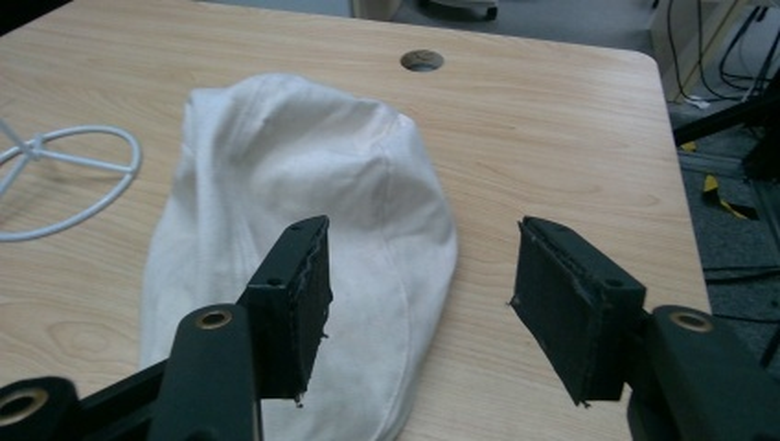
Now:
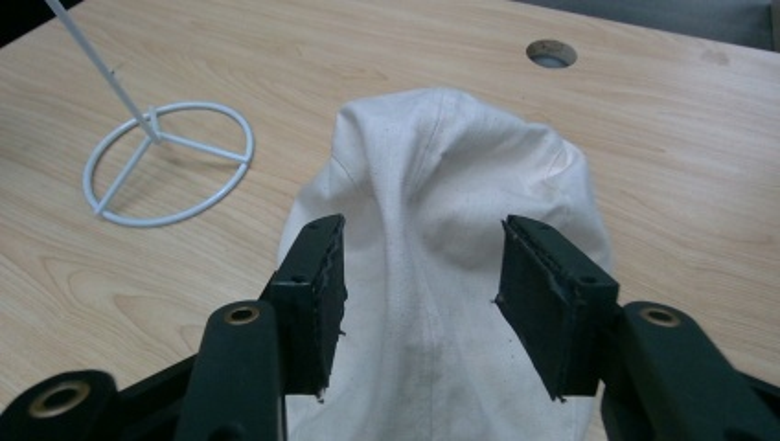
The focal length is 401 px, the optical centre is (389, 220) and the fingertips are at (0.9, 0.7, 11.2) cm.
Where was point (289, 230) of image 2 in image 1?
[163, 224]
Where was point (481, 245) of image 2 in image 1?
[312, 199]
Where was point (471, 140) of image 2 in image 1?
[296, 109]
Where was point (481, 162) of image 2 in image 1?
[315, 133]
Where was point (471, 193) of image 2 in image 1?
[301, 155]
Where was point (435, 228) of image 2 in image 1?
[267, 187]
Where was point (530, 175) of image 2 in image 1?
[366, 142]
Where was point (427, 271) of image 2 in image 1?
[262, 224]
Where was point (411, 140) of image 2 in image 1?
[227, 107]
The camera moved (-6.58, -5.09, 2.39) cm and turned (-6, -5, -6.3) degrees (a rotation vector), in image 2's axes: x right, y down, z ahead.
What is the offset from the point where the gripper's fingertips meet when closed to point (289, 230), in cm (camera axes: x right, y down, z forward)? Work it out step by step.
Same point in image 1: (163, 224)
Lens distortion: small
Without the rotation = (163, 224) rotated by (6, 5, 6.3) degrees = (209, 161)
Disparity in x = 209 - 289 = -80 px
Pixels from centre = 209 - 389 = -180 px
Depth = (focal length * move right - pixels from centre * move ahead) / disparity = (401 * (-6.58) - (-180) * 2.39) / (-80) = (-2638.58 - (-430.2)) / (-80) = -2208.38 / (-80) = 27.6 cm
Right of the camera = (x - centre x) * depth / focal length = (289 - 389) * 27.6 / 401 = -6.9 cm
Down from the camera = (y - centre y) * depth / focal length = (230 - 220) * 27.6 / 401 = 0.7 cm
From the fingertips = (right, down, depth) - fingertips = (-6.9, 0.7, 27.6) - (0.9, 0.7, 11.2) = (-7.8, 0.0, 16.4) cm
Between the fingers? no
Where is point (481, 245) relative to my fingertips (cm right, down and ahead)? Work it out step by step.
Same point in image 1: (312, 199)
Lens distortion: small
Without the rotation = (312, 199) rotated by (6, 5, 6.3) degrees = (352, 151)
Disparity in x = 352 - 481 = -129 px
Pixels from centre = 352 - 389 = -37 px
Depth = (focal length * move right - pixels from centre * move ahead) / disparity = (401 * (-6.58) - (-37) * 2.39) / (-129) = (-2638.58 - (-88.43)) / (-129) = -2550.15 / (-129) = 19.8 cm
Right of the camera = (x - centre x) * depth / focal length = (481 - 389) * 19.8 / 401 = 4.5 cm
Down from the camera = (y - centre y) * depth / focal length = (245 - 220) * 19.8 / 401 = 1.2 cm
From the fingertips = (right, down, depth) - fingertips = (4.5, 1.2, 19.8) - (0.9, 0.7, 11.2) = (3.6, 0.5, 8.6) cm
Between the fingers? no
